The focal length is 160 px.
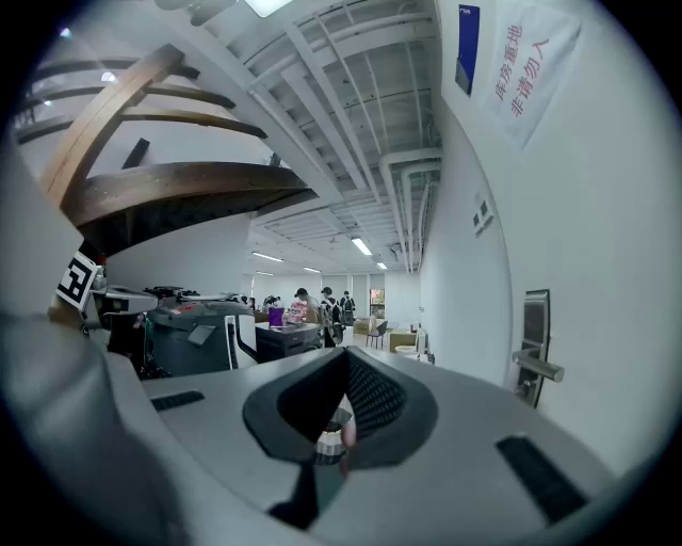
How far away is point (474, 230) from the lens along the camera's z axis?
677 millimetres

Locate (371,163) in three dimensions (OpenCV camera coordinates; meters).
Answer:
(0.278, -1.160, 1.571)

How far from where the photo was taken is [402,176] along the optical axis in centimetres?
132.4

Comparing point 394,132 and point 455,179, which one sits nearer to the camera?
point 455,179

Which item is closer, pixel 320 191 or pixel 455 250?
pixel 455 250

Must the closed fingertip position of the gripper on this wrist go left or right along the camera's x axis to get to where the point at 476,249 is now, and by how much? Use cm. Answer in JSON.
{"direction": "right", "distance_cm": 67.0}

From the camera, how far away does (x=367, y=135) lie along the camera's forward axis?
122.7 centimetres

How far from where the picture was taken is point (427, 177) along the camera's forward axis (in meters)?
1.28

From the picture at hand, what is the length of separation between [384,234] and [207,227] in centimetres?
326.6

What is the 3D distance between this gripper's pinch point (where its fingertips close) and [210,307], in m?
0.97

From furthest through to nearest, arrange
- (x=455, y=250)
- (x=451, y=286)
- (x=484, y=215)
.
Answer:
(x=451, y=286) → (x=455, y=250) → (x=484, y=215)

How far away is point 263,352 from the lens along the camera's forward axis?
3.892 feet

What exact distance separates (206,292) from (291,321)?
4.004 feet

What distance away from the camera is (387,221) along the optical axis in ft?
9.56

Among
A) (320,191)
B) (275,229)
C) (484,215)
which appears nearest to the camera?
(484,215)

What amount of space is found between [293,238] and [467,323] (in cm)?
387.9

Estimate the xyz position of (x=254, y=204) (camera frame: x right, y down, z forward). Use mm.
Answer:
(-1317, -933, 2031)

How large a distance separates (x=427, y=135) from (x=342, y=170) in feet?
3.28

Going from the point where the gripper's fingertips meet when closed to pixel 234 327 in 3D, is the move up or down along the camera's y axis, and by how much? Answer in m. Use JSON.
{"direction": "down", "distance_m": 0.305}

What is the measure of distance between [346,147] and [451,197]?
0.91 metres

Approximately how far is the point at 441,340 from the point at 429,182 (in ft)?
5.66

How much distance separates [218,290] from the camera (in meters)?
1.84

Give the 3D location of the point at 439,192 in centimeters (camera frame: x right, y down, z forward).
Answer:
(91.7, -75.4, 136.1)

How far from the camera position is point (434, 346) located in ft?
7.18

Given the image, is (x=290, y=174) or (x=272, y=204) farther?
(x=272, y=204)

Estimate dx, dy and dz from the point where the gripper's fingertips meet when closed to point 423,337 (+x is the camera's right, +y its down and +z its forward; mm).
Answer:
(1513, 1274, 2704)

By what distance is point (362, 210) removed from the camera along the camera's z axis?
258.4 cm
